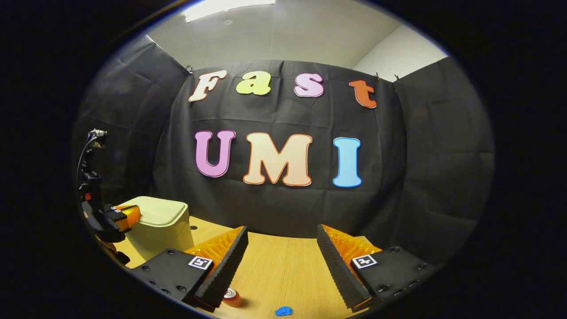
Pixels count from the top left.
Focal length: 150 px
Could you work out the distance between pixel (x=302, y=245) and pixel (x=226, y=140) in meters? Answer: 0.767 metres.
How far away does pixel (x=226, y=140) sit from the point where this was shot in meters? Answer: 0.765 metres.
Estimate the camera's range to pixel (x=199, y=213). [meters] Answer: 0.791 metres.
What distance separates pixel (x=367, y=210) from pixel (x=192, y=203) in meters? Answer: 1.061 metres.
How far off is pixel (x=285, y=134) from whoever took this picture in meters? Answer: 0.747 metres.
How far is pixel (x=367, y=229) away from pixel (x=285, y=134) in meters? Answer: 0.810 metres.
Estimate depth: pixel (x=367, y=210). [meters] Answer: 0.702 metres.
